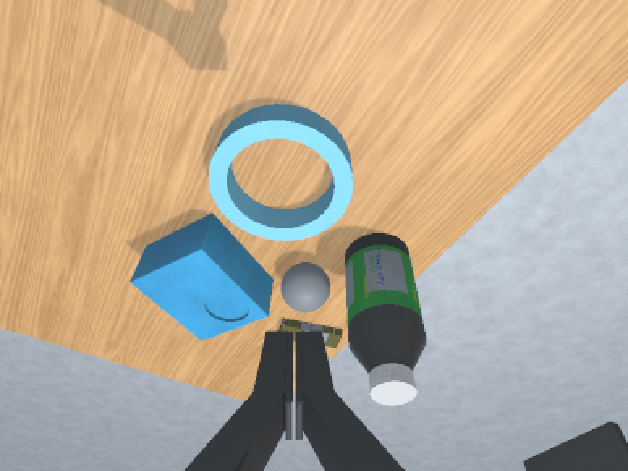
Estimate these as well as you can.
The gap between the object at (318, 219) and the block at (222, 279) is 2.3 cm.
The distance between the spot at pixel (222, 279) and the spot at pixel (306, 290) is 6.8 cm.
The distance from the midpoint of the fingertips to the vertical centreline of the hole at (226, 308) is 16.9 cm.
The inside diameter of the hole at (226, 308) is 3.7 cm.
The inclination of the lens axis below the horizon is 49 deg.
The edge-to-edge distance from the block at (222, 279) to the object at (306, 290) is 1.2 cm.
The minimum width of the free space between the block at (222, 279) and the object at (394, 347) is 6.9 cm.
